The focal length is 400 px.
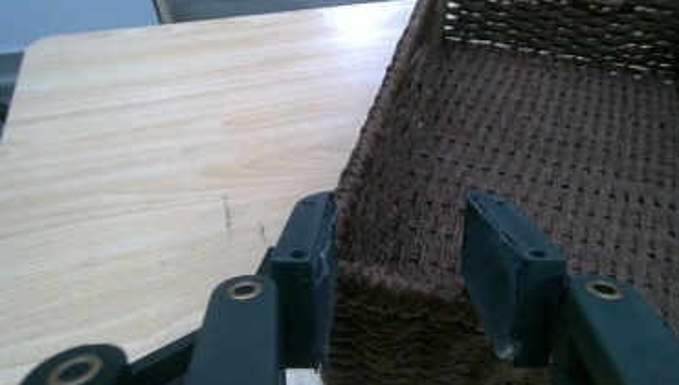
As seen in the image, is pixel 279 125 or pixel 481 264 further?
pixel 279 125

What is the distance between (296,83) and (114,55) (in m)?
0.181

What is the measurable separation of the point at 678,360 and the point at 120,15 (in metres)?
1.586

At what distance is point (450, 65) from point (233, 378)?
0.382 metres

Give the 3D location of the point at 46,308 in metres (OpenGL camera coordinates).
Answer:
(-0.165, -0.066, -0.230)

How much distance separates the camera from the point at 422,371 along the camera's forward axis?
157mm

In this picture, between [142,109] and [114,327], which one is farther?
[142,109]

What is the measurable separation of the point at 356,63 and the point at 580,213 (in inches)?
9.91

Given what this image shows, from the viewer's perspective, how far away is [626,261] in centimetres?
24.4

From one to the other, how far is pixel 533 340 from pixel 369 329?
7.9 cm

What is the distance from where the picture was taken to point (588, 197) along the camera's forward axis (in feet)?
0.913

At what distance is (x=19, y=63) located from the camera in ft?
4.416

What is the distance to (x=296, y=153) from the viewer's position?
319 mm

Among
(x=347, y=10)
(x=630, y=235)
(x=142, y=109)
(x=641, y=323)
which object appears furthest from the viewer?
(x=347, y=10)

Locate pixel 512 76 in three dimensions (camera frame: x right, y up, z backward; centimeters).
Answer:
(16.5, 11.1, -37.3)

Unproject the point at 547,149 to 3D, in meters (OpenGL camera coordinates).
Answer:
(0.166, 0.034, -0.310)

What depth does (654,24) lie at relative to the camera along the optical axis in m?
0.359

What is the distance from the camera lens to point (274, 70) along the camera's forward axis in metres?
0.393

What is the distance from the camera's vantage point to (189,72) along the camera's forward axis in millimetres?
387

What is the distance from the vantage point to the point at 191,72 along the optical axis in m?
0.387

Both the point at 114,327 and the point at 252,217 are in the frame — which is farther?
the point at 252,217

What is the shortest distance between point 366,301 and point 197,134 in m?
0.254

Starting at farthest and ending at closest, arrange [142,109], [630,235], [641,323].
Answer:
[142,109] > [630,235] > [641,323]
